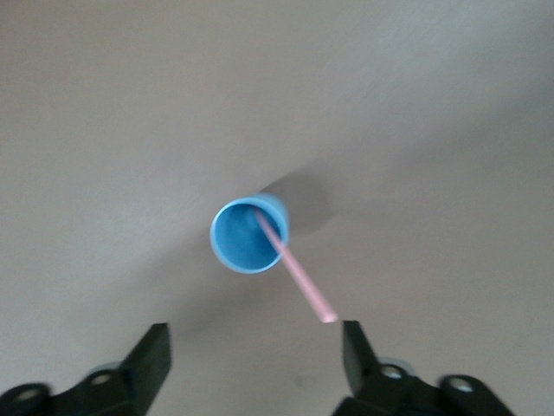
[request] How far away from the viewer does the blue cup @ x=235, y=246 sit? Give it in centimeters. Just the number.
[reply] 38.3
[request] I want the one farther from the camera, the surface at x=76, y=216 or the surface at x=494, y=14.
[reply] surface at x=76, y=216
[request] What's the range from the camera to the surface at x=47, y=165? Give it in centimeters. Just the number.
[reply] 45.2
[request] depth from camera for the surface at x=338, y=27
Give it in centimeters. Just the number.
[reply] 38.2
[request] In this photo, does the surface at x=176, y=80 lie less than 30 cm from the point the shot was taken from?
[reply] no
[request] how far the surface at x=338, y=27 from the blue cup @ x=235, y=246
Give it in centimeters. Just the number.
[reply] 27.8
